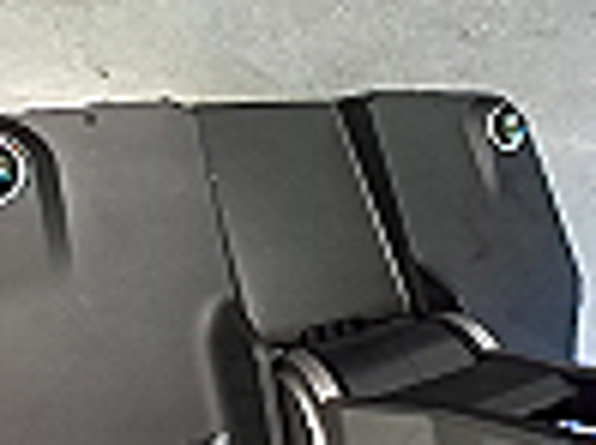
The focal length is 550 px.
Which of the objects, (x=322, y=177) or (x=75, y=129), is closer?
(x=75, y=129)

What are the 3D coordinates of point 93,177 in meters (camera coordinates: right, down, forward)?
(-0.171, -0.038, 0.458)

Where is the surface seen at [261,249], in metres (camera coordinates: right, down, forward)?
(-0.035, 0.026, 0.529)

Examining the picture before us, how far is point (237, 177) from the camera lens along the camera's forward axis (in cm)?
55.0

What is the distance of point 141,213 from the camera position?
465 millimetres

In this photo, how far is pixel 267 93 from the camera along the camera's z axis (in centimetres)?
86.2

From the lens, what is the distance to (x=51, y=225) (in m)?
0.437

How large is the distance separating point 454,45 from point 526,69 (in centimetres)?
19.3

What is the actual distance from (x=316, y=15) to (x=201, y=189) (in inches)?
22.03

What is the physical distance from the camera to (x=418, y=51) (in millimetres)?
1018

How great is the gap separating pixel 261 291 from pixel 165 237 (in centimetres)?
10.5

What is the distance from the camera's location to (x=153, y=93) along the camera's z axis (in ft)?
2.564

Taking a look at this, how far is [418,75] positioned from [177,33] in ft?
1.471

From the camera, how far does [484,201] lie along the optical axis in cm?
62.2

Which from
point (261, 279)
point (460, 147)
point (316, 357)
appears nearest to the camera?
point (316, 357)

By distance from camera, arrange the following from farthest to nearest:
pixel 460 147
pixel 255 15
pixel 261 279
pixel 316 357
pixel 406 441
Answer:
pixel 255 15 > pixel 460 147 > pixel 261 279 > pixel 316 357 > pixel 406 441

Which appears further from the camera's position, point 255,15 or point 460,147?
point 255,15

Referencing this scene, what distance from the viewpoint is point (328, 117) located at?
628 mm

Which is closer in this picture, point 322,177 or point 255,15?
point 322,177

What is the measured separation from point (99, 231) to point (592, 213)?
1070mm

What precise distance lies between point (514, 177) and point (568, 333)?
189mm

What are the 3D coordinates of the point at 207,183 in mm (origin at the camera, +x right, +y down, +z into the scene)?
(-82, -36, 494)

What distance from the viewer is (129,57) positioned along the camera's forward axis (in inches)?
30.55
